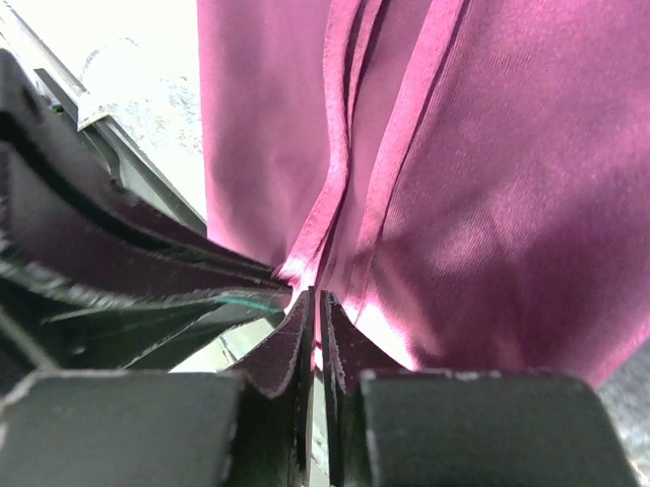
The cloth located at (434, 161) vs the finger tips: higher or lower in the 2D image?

Higher

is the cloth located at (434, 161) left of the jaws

Nope

